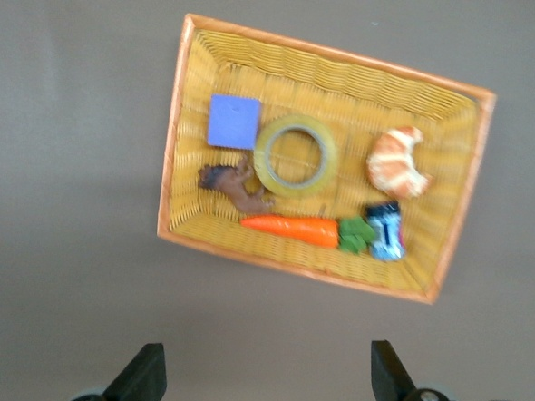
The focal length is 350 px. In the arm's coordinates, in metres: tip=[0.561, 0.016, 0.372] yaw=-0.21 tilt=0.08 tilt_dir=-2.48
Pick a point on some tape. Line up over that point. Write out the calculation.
Tape: at (291, 122)
Where the gripper would land: (294, 219)
Gap right in the image ≈ -0.001 m
Gap up in the image ≈ 0.132 m
Image right, in the arm's axes = (cos(yaw), sin(yaw)) = (cos(-0.21), sin(-0.21)) = (0.978, -0.208)
Image up, in the arm's axes = (-sin(yaw), cos(yaw)) = (0.208, 0.978)
Move = gap right · image right + gap up · image up = -0.001 · (0.978, -0.208) + 0.132 · (0.208, 0.978) = (0.026, 0.129) m
New position = tip + move = (0.561, 0.016) + (0.026, 0.129) = (0.587, 0.145) m
Length of the move = √(0.026² + 0.129²) = 0.132 m
Already lined up (within 0.02 m)? 0.132 ≥ 0.02, so no
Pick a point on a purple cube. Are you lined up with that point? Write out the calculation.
Purple cube: at (234, 115)
Where the gripper would land: (294, 219)
Gap right in the image ≈ -0.070 m
Gap up in the image ≈ 0.138 m
Image right, in the arm's axes = (cos(yaw), sin(yaw)) = (cos(-0.21), sin(-0.21)) = (0.978, -0.208)
Image up, in the arm's axes = (-sin(yaw), cos(yaw)) = (0.208, 0.978)
Move = gap right · image right + gap up · image up = -0.070 · (0.978, -0.208) + 0.138 · (0.208, 0.978) = (-0.040, 0.150) m
New position = tip + move = (0.561, 0.016) + (-0.040, 0.150) = (0.521, 0.166) m
Length of the move = √((-0.040)² + 0.150²) = 0.155 m
Lined up (within 0.02 m)? 0.155 ≥ 0.02, so no
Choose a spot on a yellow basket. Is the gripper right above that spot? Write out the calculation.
Yellow basket: at (361, 95)
Where the gripper would land: (294, 219)
Gap right in the image ≈ 0.093 m
Gap up in the image ≈ 0.167 m
Image right, in the arm's axes = (cos(yaw), sin(yaw)) = (cos(-0.21), sin(-0.21)) = (0.978, -0.208)
Image up, in the arm's axes = (-sin(yaw), cos(yaw)) = (0.208, 0.978)
Move = gap right · image right + gap up · image up = 0.093 · (0.978, -0.208) + 0.167 · (0.208, 0.978) = (0.126, 0.144) m
New position = tip + move = (0.561, 0.016) + (0.126, 0.144) = (0.687, 0.160) m
Length of the move = √(0.126² + 0.144²) = 0.191 m
Lined up (within 0.02 m)? 0.191 ≥ 0.02, so no
